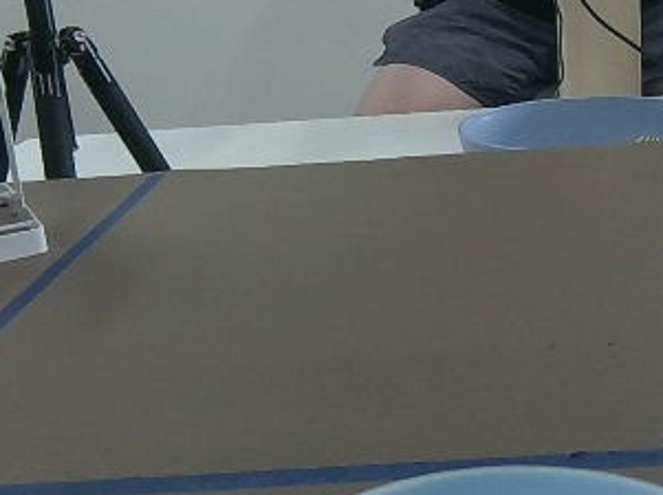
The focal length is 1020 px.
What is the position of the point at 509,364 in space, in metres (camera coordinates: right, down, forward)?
(0.066, 0.043, 0.374)

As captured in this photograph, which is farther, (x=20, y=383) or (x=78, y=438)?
(x=20, y=383)

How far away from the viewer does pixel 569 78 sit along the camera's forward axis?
4.075 feet

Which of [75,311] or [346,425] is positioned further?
[75,311]

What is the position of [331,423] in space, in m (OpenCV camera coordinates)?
(0.000, 0.059, 0.346)

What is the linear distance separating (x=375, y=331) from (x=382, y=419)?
0.07m

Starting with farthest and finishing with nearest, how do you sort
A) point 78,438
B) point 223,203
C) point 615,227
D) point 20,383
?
point 223,203, point 615,227, point 20,383, point 78,438

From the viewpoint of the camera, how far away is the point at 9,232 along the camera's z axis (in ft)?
1.87

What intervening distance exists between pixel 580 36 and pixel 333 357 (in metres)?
0.93

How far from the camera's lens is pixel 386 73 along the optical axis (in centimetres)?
147.1

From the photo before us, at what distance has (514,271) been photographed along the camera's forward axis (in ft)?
1.51

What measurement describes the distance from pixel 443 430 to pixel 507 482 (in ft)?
0.42

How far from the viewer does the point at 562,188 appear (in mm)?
585

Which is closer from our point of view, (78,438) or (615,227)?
(78,438)

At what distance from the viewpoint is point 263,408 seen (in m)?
0.36

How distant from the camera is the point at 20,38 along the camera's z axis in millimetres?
869

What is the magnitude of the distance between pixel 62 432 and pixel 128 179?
1.175 feet

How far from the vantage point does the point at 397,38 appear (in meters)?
1.52

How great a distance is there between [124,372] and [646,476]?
20.4cm

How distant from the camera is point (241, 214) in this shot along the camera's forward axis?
595mm

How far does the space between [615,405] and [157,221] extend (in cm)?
33.3

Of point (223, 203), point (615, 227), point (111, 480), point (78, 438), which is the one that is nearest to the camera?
point (111, 480)

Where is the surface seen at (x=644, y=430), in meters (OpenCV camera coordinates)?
(0.099, 0.058, 0.319)
